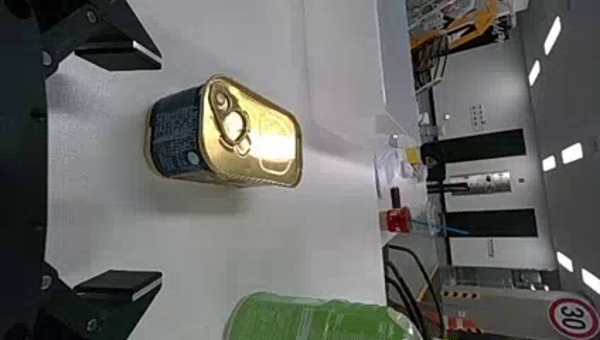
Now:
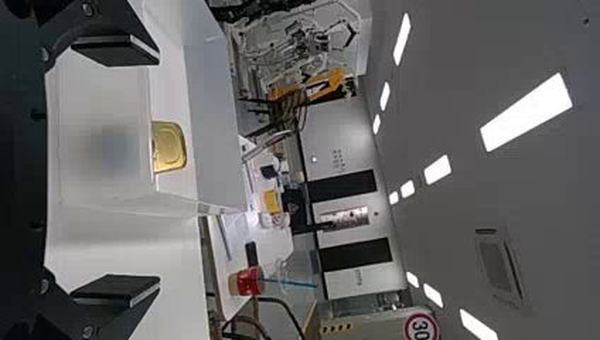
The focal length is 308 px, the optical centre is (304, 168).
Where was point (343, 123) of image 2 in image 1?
[487, 74]
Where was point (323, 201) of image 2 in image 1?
[455, 162]
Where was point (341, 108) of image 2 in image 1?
[488, 55]
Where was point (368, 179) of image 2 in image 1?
[515, 140]
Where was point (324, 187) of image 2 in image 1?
[458, 147]
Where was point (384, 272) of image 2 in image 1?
[524, 248]
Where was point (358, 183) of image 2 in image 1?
[501, 144]
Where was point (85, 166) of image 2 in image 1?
[328, 92]
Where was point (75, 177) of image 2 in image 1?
[320, 101]
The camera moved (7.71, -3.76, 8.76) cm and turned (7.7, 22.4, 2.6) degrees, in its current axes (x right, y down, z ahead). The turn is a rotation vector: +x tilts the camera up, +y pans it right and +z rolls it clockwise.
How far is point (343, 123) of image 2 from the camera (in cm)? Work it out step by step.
Match in image 1: (487, 74)
Lens distortion: small
With the camera's turn undone = (487, 74) rotated by (-7.7, -22.4, -2.6) degrees = (343, 123)
Parallax in x = 343 − 343 = 0 px, too small to triangulate
Depth ≈ 813.1 cm
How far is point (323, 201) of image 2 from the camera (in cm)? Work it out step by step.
Match in image 1: (455, 162)
Lens distortion: small
With the camera's turn undone = (455, 162) rotated by (-7.7, -22.4, -2.6) degrees = (325, 199)
Parallax in x = 325 − 323 = 2 px, too small to triangulate
Depth ≈ 776.6 cm
